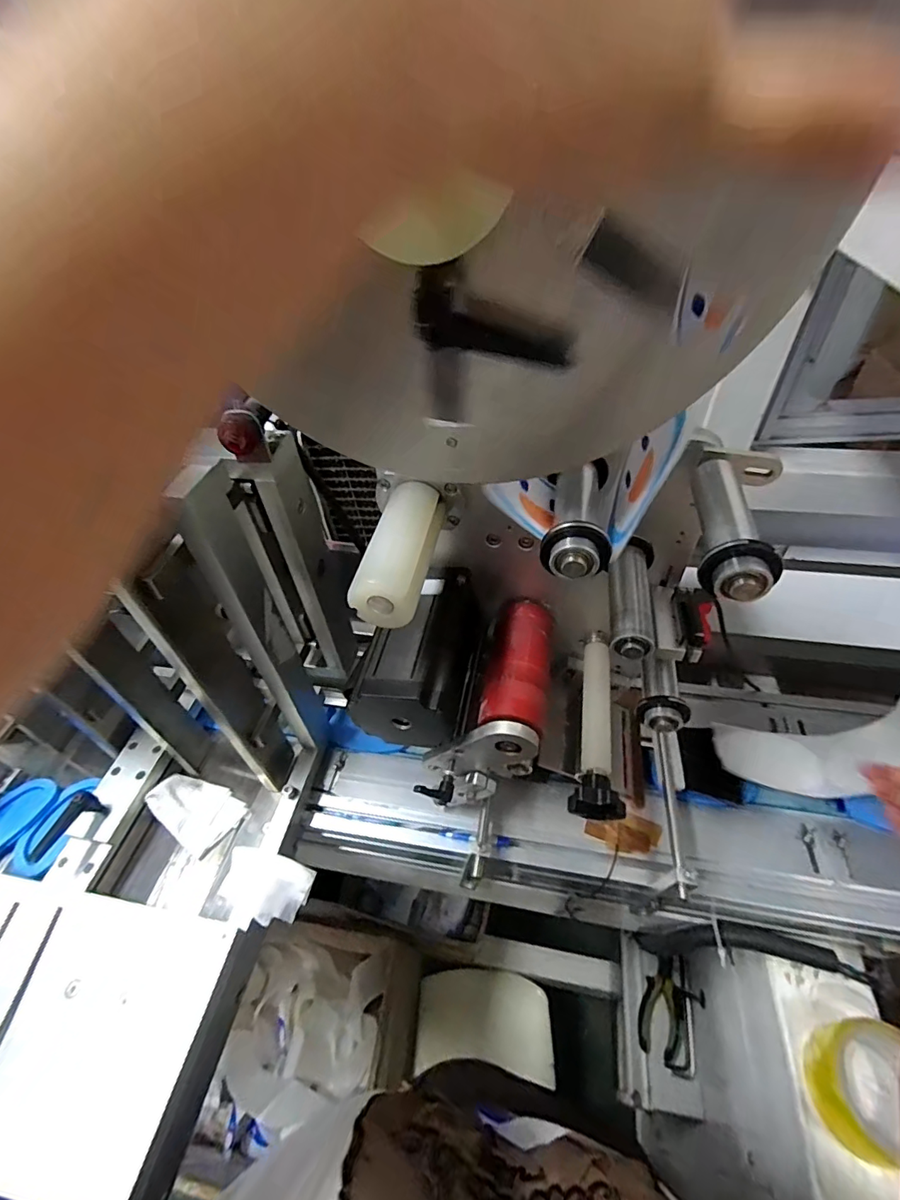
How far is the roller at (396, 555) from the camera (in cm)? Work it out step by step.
Endpoints: (421, 482), (373, 626)
Real size: about 12.0 cm
Size in the image = sqrt((421 - 373)^2 + (626 - 482)^2) = 152 px
Focal length: about 500 px
Distance = focal length * real size / size in the image = 500 * 12.0 / 152 = 39.5 cm
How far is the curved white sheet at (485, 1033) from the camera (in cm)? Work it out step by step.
Endpoints: (417, 1028), (551, 1028)
Real size: about 26.1 cm
Size in the image = 551 - 417 = 134 px
Distance = focal length * real size / size in the image = 500 * 26.1 / 134 = 97.4 cm
